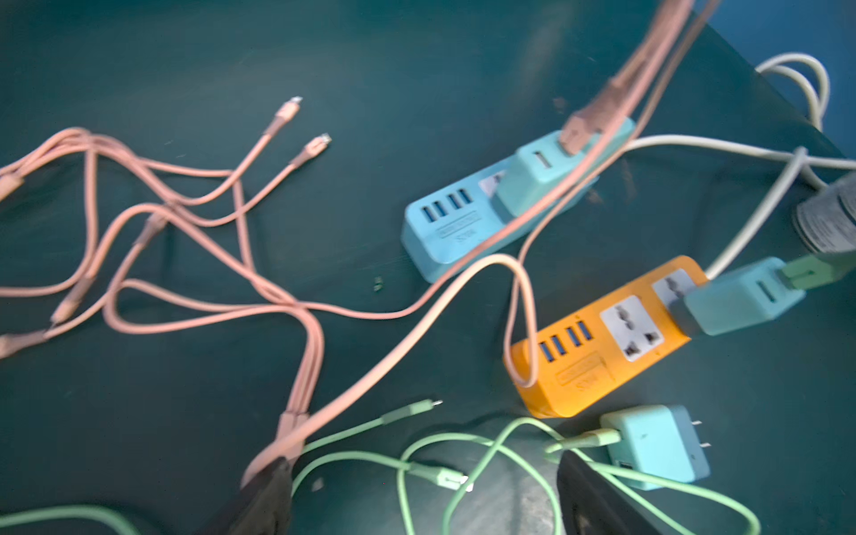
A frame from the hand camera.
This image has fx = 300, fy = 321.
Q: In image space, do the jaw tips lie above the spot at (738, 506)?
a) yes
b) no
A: a
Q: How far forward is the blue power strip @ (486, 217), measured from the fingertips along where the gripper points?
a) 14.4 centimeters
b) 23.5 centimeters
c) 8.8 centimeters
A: a
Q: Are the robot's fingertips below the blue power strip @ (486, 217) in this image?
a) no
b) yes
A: b
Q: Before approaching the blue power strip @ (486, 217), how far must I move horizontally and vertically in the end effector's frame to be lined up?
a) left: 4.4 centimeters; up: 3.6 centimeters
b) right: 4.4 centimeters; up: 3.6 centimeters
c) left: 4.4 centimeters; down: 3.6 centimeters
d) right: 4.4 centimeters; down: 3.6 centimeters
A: b
